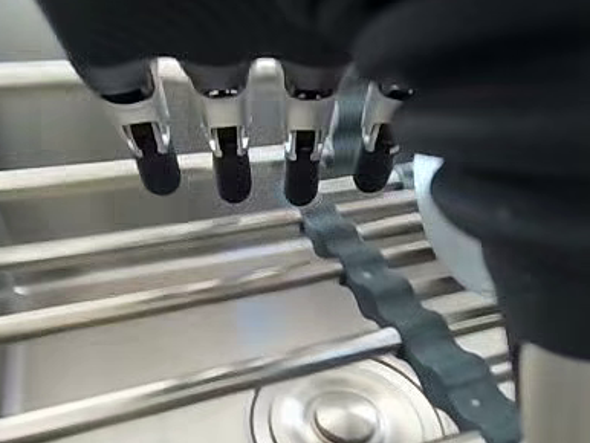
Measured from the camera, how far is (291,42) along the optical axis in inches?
3.10

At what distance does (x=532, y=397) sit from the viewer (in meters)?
0.065

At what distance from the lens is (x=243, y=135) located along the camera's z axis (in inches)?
6.79

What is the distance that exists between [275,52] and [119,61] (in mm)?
27

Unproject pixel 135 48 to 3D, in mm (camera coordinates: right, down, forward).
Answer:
(-26, -28, 83)

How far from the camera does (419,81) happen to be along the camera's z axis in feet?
0.197

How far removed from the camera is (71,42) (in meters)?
0.082

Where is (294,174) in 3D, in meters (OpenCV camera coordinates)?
(0.000, -0.017, 0.187)

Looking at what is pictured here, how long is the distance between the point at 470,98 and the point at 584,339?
3.2 cm

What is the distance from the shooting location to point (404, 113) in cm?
6.5

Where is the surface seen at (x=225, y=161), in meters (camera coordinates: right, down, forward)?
(-0.025, -0.021, 0.176)

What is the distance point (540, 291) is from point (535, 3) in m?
0.030

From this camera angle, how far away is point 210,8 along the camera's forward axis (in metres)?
0.074

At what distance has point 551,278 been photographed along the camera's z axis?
55mm

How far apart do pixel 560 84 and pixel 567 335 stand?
0.095 feet

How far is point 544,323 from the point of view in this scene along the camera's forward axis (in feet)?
0.190
